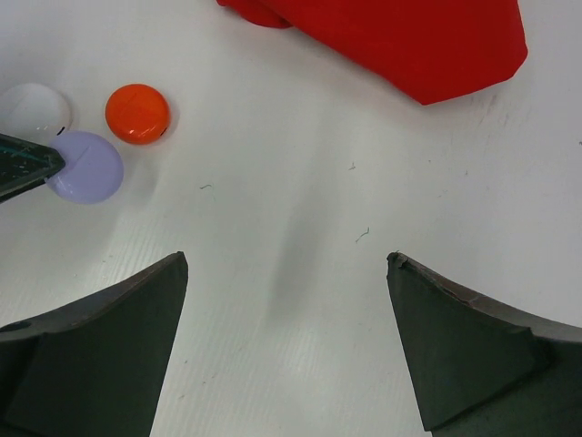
<question>Figure out the depth difference between the spot at pixel (x=95, y=232) and the closer cases at (x=86, y=167)
Use inches.</question>
<answer>roughly 1.8 inches</answer>
<question>What's the distance from my viewpoint to the spot at pixel (x=398, y=238), in inches?</question>
<answer>roughly 11.8 inches</answer>
<question>which is nearer, the spot at pixel (x=525, y=289) or the spot at pixel (x=180, y=377)</question>
<answer>the spot at pixel (x=180, y=377)</answer>
